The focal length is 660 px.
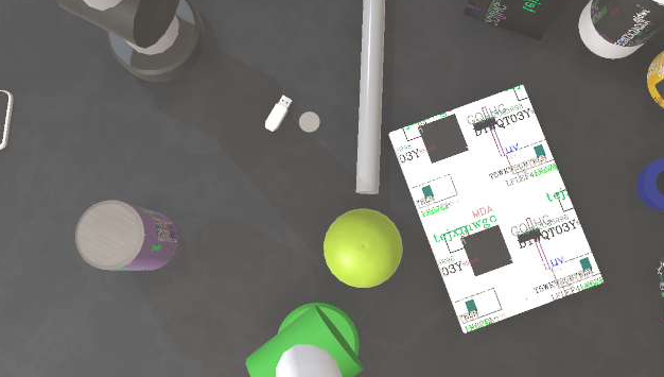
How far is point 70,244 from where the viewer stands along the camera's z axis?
0.750 meters

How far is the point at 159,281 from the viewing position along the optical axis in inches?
29.12

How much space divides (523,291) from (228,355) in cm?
32.8

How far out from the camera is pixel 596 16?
698mm

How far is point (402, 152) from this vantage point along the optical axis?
731 millimetres

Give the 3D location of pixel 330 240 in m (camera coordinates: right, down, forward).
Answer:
(-0.001, 0.053, 0.674)

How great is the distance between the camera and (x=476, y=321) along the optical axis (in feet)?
2.309

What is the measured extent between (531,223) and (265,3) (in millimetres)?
394

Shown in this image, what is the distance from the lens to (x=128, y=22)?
2.004 feet

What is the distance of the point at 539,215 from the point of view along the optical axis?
71.5 cm

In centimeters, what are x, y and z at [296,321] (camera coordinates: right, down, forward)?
(-2.9, 11.0, 54.6)

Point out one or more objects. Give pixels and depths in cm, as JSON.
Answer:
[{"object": "USB stick", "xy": [278, 114], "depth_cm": 74.7}, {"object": "can", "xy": [125, 237], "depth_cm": 62.4}, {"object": "coin", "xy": [309, 121], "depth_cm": 75.2}]

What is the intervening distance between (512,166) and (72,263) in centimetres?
50.3

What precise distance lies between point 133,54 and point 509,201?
446 millimetres

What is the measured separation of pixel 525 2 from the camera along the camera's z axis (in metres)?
0.679
